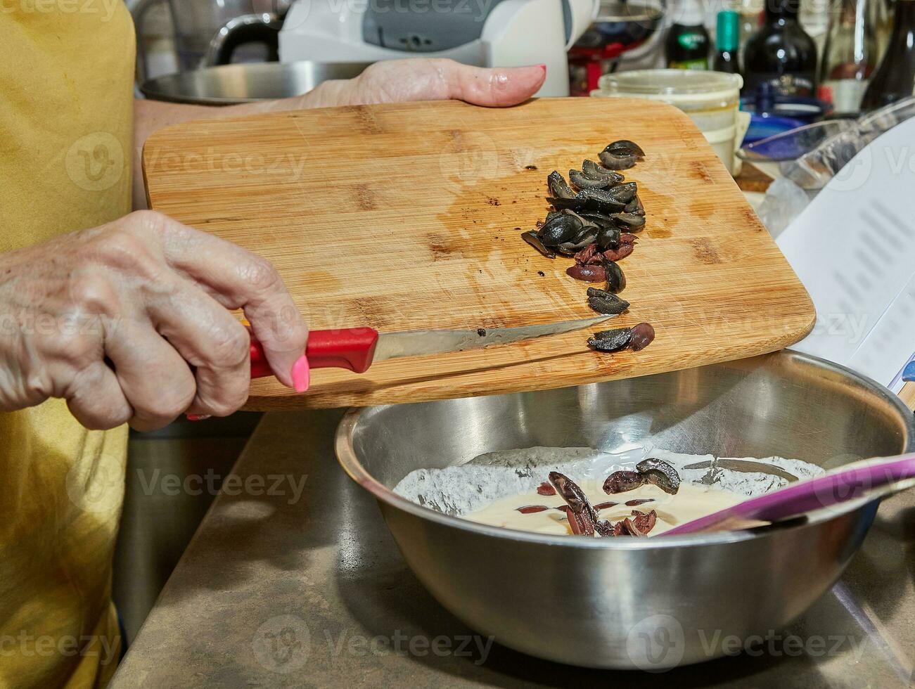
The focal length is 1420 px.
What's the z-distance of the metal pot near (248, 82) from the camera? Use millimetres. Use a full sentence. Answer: The metal pot near (248, 82) appears at a camera distance of 1151 millimeters.
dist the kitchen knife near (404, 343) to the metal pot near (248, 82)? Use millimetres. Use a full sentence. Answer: Measured in 3D, the distance from the kitchen knife near (404, 343) to the metal pot near (248, 82) is 551 millimeters.
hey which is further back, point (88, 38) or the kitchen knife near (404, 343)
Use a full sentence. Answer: Of point (88, 38) and the kitchen knife near (404, 343), the camera is farther from point (88, 38).
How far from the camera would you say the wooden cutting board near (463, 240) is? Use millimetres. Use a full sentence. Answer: The scene depth at the wooden cutting board near (463, 240) is 764 millimeters.
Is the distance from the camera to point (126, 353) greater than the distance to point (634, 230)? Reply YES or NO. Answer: NO.
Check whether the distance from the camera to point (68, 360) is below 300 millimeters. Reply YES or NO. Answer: NO.
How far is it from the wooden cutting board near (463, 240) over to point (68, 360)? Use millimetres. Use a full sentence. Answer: From the wooden cutting board near (463, 240) to point (68, 360) it is 250 millimeters.
